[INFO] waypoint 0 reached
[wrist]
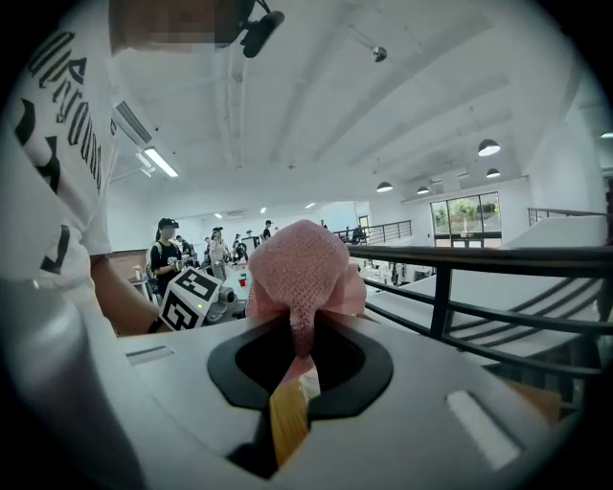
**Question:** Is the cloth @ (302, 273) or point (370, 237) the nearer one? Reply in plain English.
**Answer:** In the depth comparison of the cloth @ (302, 273) and point (370, 237), the closer one is the cloth @ (302, 273).

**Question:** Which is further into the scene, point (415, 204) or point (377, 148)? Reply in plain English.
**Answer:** Looking at point (415, 204) and point (377, 148), the one further back is point (415, 204).

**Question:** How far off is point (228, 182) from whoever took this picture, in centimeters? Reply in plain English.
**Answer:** The depth of point (228, 182) is 378 cm.

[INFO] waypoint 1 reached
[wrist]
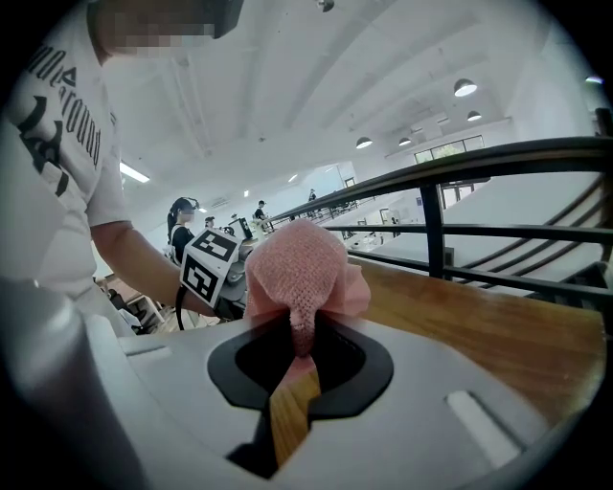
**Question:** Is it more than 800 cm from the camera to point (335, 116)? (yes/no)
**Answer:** No

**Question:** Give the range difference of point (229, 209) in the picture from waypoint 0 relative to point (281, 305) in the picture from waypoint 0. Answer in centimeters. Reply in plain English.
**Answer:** Depth-wise, point (229, 209) in the picture from waypoint 0 exceeds point (281, 305) in the picture from waypoint 0 by 390 cm.

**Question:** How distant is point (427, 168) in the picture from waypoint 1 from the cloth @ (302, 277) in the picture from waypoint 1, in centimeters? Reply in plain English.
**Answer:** The distance of the cloth @ (302, 277) in the picture from waypoint 1 from point (427, 168) in the picture from waypoint 1 is about 53 cm.

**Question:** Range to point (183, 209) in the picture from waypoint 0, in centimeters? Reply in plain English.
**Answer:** The distance from the camera to point (183, 209) in the picture from waypoint 0 is 339 cm.

